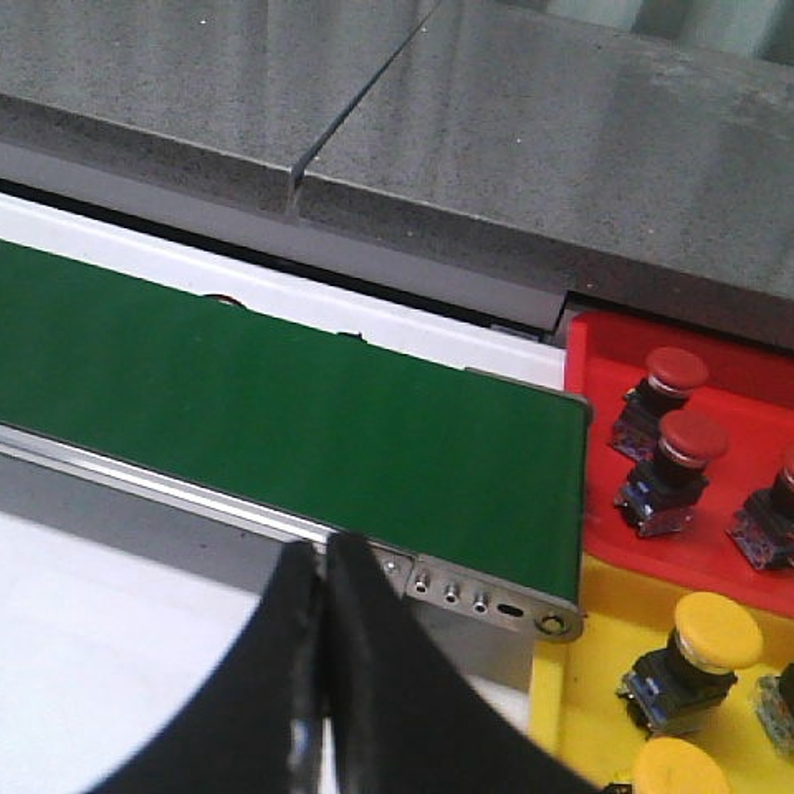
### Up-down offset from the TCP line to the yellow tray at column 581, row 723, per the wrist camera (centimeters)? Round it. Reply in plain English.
In the wrist camera image, the vertical offset of the yellow tray from the gripper's pointing line is 23 cm down.

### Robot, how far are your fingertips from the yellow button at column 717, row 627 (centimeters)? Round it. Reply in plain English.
From the fingertips, the distance to the yellow button at column 717, row 627 comes to 31 cm.

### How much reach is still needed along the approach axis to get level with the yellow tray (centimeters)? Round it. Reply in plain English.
The approach depth from the fingertips to the yellow tray is about 22 cm.

